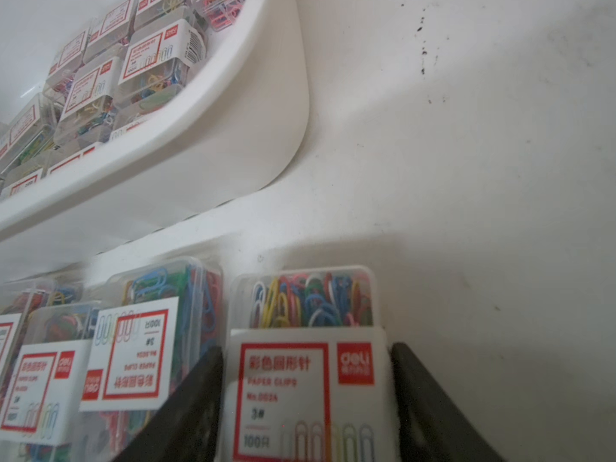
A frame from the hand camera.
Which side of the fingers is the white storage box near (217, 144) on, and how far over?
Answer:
Left 3.3 cm
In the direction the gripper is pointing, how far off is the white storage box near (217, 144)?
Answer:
4.0 cm
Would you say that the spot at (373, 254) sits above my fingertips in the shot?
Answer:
Yes
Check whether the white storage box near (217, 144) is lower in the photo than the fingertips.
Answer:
No
